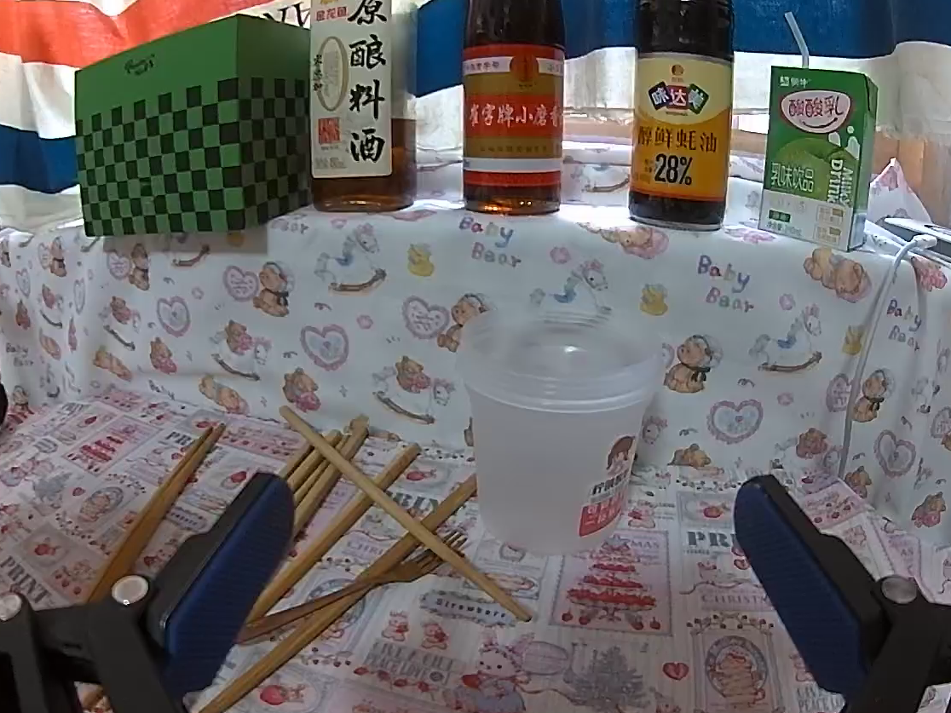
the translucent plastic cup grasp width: 2.9 inches
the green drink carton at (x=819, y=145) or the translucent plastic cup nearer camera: the translucent plastic cup
